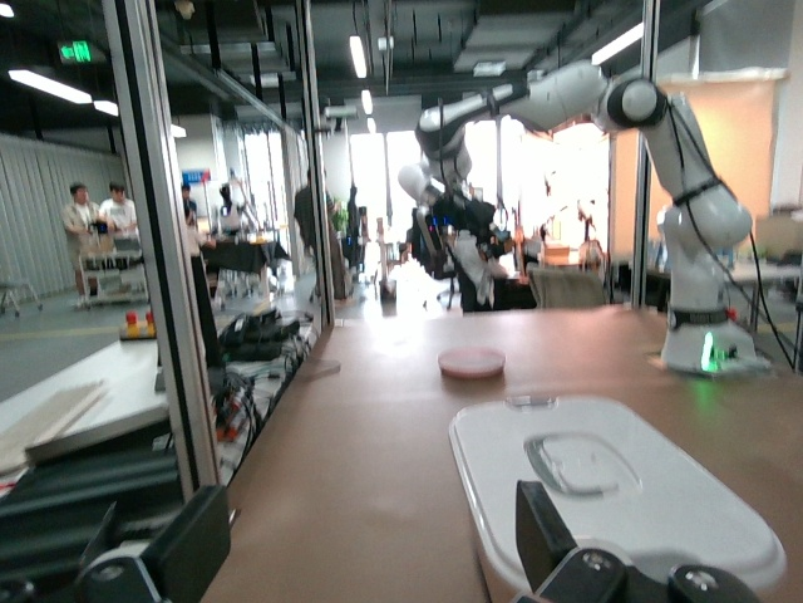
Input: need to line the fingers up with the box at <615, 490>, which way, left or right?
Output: right
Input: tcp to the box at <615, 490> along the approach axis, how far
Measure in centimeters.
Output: 28 cm
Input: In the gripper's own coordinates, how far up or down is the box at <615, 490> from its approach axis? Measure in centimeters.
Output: down: 13 cm
